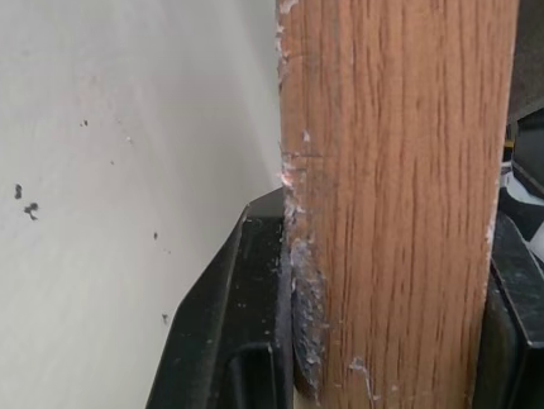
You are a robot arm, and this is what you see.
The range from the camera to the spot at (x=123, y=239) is 21cm.
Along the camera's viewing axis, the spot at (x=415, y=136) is 6cm out.
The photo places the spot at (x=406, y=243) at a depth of 6cm.
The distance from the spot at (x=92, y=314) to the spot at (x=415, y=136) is 16cm.
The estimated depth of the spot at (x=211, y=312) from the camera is 7cm.
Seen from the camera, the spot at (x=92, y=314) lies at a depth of 19cm.
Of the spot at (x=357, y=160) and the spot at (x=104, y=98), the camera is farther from the spot at (x=104, y=98).
